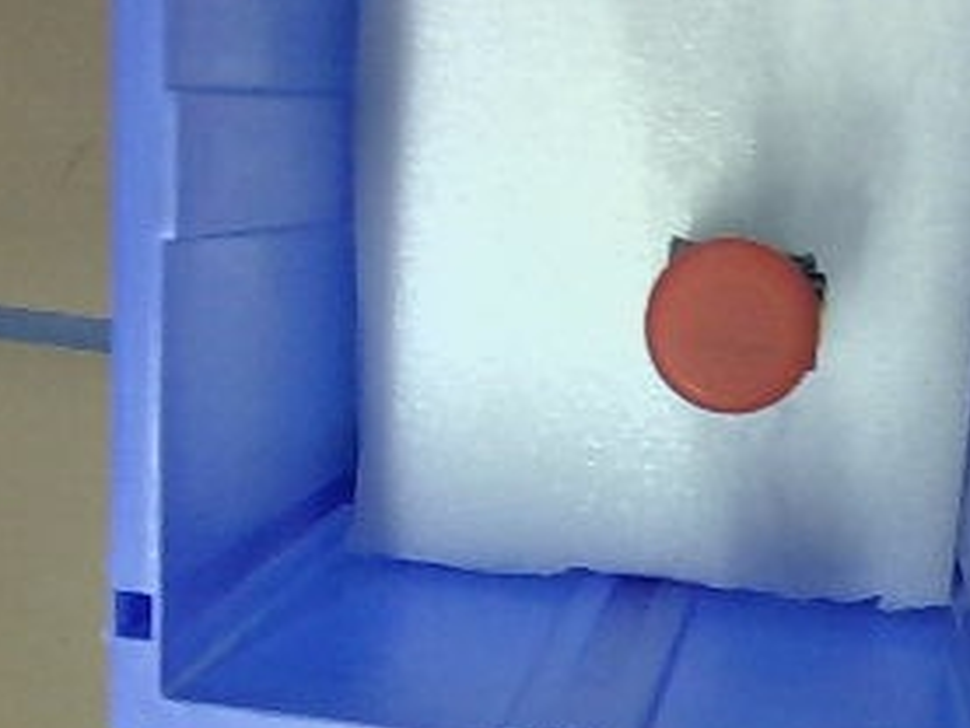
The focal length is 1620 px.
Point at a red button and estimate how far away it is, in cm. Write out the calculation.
Location: (737, 313)
Edges: (731, 239), (731, 411)
Apparent size = 411 - 239 = 172 px
Real size ≈ 3.6 cm
Depth = focal length * real size / apparent size = 1620 * 3.6 / 172 = 33.9 cm
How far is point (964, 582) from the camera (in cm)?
41.3
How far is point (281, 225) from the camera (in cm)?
38.1
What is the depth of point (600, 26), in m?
0.409
